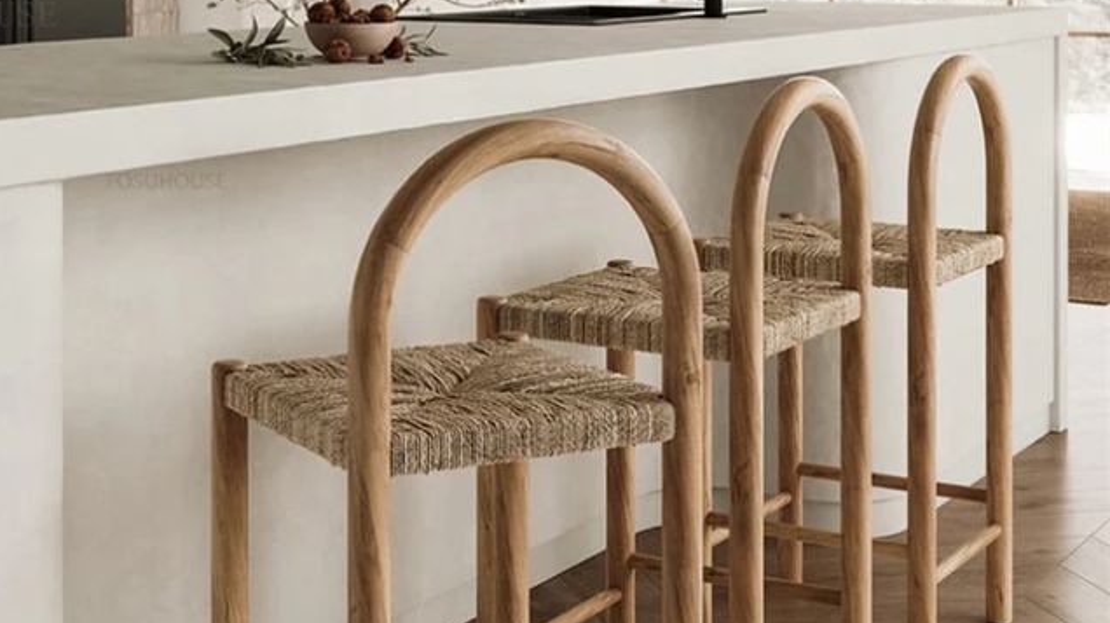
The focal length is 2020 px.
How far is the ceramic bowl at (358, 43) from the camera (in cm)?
274.4
